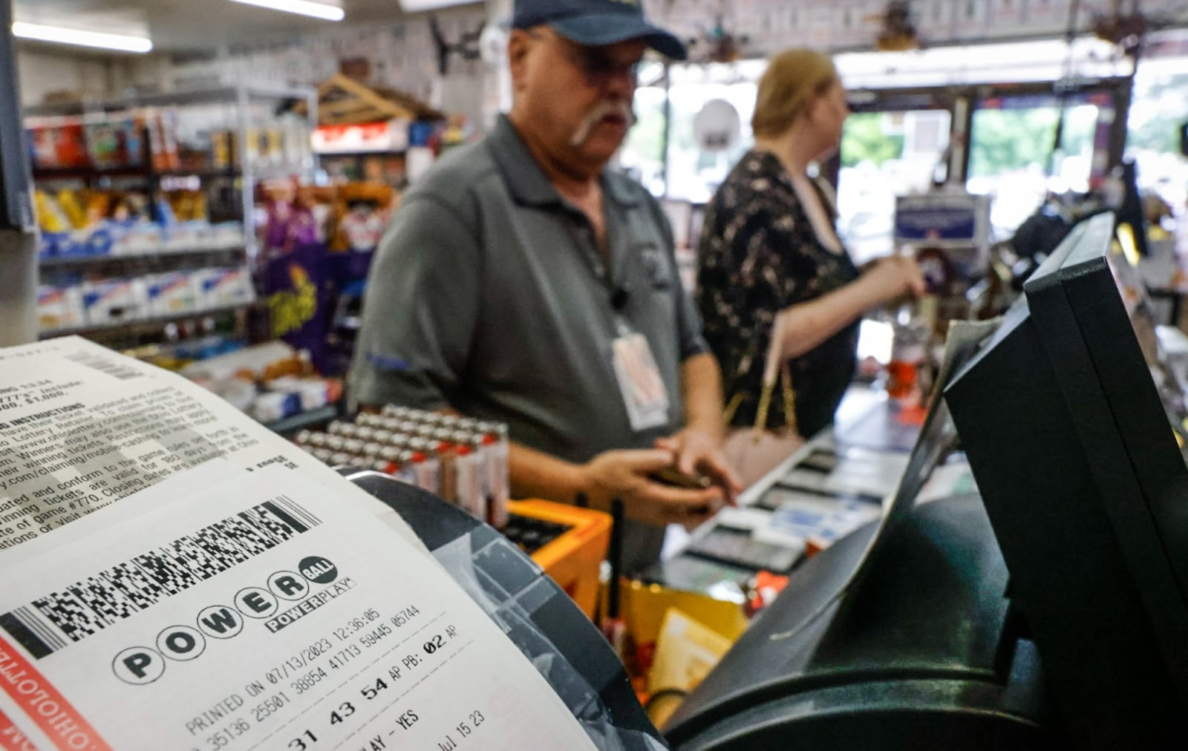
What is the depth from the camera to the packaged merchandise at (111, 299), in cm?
406.6
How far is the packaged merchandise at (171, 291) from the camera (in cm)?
433.2
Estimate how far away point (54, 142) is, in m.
4.86
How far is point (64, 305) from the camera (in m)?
3.82
